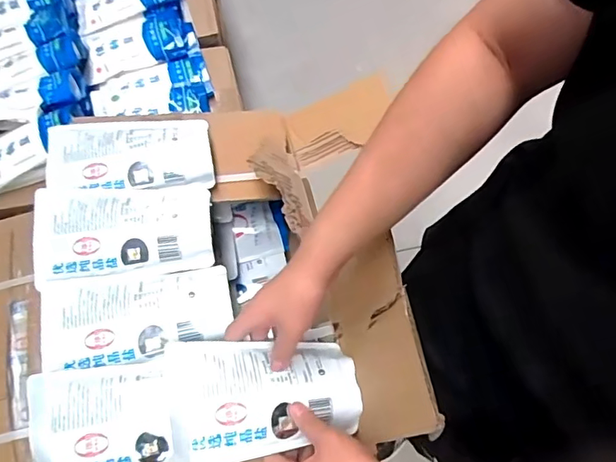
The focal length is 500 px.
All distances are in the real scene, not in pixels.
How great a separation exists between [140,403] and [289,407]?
0.149 m

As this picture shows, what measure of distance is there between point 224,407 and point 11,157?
580 millimetres

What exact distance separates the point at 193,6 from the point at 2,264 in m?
0.610

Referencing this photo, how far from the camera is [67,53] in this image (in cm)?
87.8

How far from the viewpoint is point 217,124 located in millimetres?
670

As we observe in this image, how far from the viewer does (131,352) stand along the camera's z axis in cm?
52.2

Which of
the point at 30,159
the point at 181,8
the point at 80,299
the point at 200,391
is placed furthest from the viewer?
the point at 181,8

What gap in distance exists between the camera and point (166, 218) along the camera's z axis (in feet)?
1.882

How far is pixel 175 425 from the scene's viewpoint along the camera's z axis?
0.469 m

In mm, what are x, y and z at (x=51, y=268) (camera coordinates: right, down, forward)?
(-286, 42, 556)

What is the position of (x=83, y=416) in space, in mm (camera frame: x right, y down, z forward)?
(-219, 181, 485)

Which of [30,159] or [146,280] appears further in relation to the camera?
[30,159]

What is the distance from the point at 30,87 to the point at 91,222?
421 mm

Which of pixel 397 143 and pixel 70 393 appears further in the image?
pixel 70 393

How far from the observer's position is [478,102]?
385 millimetres

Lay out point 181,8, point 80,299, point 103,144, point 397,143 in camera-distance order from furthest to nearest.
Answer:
point 181,8
point 103,144
point 80,299
point 397,143

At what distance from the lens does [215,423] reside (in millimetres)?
479

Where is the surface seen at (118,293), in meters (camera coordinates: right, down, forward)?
(-0.214, 0.071, 0.560)

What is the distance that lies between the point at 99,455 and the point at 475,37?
19.39 inches

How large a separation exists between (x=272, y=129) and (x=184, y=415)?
0.397 meters

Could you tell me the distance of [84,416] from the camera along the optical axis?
1.591ft

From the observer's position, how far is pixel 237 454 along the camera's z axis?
478mm

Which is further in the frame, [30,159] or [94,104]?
[94,104]
